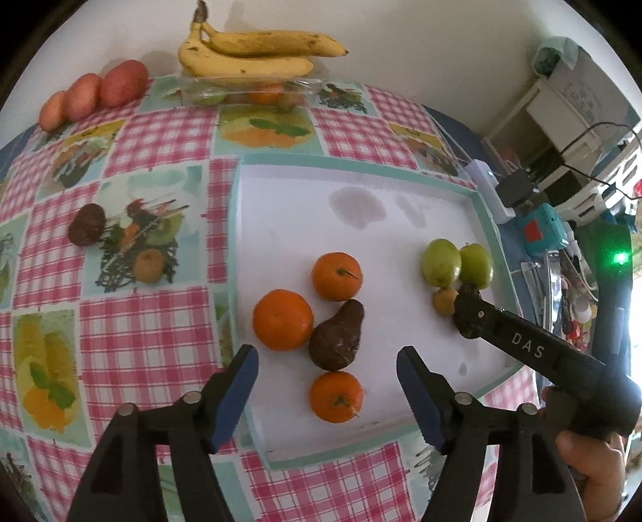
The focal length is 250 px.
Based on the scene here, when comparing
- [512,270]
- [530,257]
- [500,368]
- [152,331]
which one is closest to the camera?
[152,331]

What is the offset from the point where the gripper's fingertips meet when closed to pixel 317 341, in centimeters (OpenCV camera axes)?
(-0.5, 0.2, 2.0)

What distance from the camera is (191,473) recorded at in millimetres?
40

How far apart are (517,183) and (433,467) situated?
1.292 ft

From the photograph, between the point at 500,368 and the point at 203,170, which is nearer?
the point at 203,170

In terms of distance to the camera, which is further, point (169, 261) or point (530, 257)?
point (530, 257)

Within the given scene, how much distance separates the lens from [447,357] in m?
0.209

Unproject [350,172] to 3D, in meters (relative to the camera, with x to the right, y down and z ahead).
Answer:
(0.025, -0.107, 0.223)

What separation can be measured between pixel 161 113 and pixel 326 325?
1.058ft

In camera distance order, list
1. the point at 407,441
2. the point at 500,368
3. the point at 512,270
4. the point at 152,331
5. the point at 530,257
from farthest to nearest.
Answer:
the point at 530,257
the point at 512,270
the point at 500,368
the point at 407,441
the point at 152,331

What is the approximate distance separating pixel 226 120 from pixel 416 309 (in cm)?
28.9

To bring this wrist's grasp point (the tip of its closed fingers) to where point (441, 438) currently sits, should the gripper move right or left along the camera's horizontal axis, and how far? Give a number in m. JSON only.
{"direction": "right", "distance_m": 0.035}

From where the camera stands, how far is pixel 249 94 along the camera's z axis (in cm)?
23.1

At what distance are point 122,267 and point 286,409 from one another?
16.9 cm

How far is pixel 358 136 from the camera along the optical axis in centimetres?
26.8

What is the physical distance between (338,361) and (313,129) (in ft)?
0.833

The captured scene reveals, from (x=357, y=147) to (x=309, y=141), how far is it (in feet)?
0.194

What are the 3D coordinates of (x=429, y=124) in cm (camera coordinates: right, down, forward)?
(19.7, -29.8, 36.5)

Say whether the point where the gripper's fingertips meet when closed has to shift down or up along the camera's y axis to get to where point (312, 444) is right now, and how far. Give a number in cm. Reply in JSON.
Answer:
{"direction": "down", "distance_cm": 8.3}

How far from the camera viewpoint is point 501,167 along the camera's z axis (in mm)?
447

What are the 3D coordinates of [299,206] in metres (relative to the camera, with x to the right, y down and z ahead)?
(-0.023, -0.066, 0.208)

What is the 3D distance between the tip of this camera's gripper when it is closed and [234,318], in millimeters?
58

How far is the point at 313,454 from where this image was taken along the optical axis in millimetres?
136

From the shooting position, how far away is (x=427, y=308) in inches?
8.55

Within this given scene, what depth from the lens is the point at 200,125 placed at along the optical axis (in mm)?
210

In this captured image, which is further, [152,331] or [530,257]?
[530,257]

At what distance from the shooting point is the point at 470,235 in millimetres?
278
